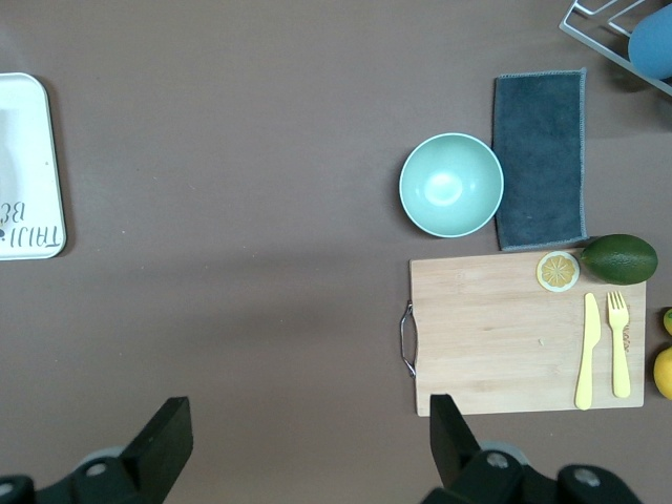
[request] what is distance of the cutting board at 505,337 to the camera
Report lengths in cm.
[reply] approximately 58.1 centimeters
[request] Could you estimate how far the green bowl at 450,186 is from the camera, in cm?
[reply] approximately 56.2 centimeters
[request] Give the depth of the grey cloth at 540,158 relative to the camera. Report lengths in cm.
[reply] approximately 55.8 centimeters
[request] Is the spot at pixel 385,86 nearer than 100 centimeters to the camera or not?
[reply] yep
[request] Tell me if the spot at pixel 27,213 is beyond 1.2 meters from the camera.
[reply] nope
